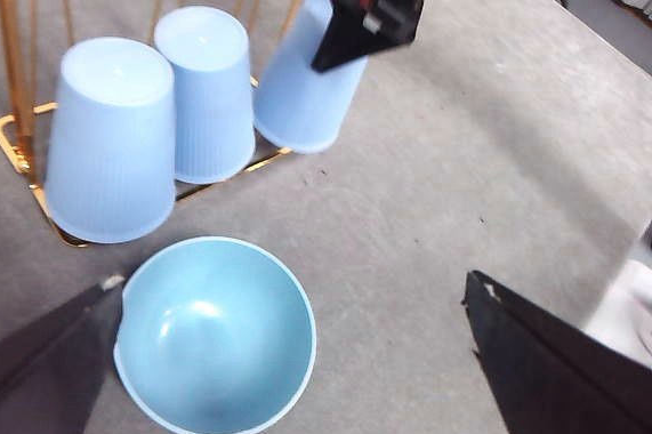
Suppose the arm on whichever side of the frame is closer handles the bowl seen at (216, 346). Is that the left-side arm? yes
Seen from the wrist camera, if a straight sideways move brings the gripper against the cup seen at (110, 178), which side of the cup seen at (110, 178), right or left, gets touched? right
